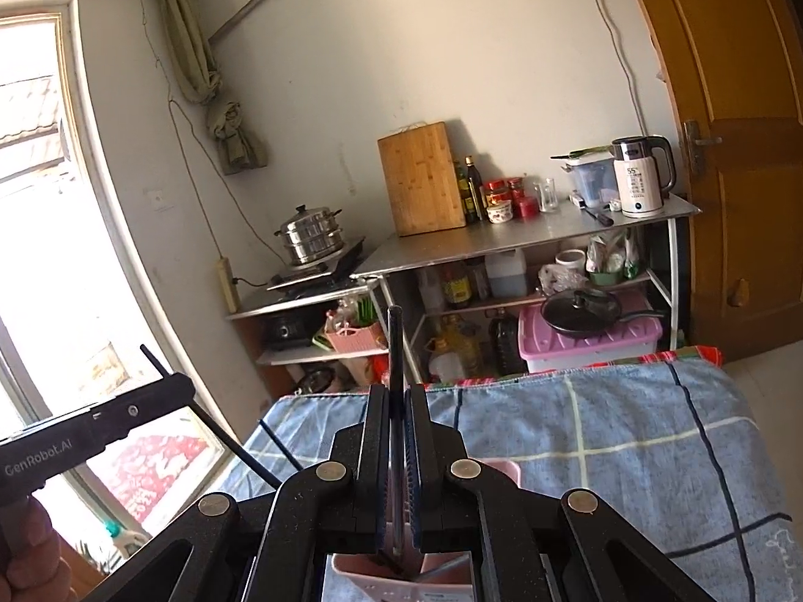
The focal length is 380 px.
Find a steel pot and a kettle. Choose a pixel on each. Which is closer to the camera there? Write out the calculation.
Steel pot: at (311, 234), depth ~ 146.3 cm
Kettle: at (644, 190), depth ~ 90.4 cm
Depths: 90.4 < 146.3
Closer: kettle
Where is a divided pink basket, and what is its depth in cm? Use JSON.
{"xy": [443, 601], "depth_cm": 22.7}
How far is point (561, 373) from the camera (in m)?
0.517
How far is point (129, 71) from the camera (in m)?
1.076
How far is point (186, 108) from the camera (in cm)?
138.0
